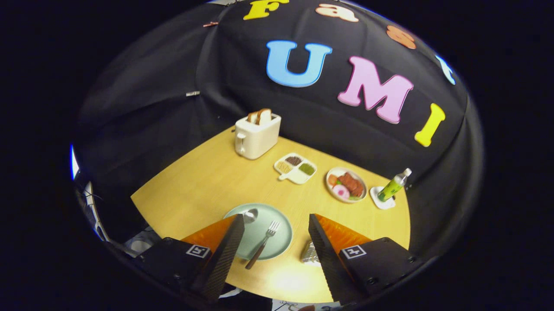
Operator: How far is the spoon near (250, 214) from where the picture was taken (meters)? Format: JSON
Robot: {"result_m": 0.402}
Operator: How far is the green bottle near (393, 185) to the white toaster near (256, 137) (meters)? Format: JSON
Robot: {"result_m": 0.606}
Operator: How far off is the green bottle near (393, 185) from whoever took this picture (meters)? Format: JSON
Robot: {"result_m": 0.428}
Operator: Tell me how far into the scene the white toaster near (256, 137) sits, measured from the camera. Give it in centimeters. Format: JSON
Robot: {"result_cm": 56.0}
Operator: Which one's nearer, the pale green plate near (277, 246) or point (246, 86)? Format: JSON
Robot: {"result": "pale green plate near (277, 246)"}
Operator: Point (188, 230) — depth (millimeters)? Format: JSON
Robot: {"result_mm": 311}
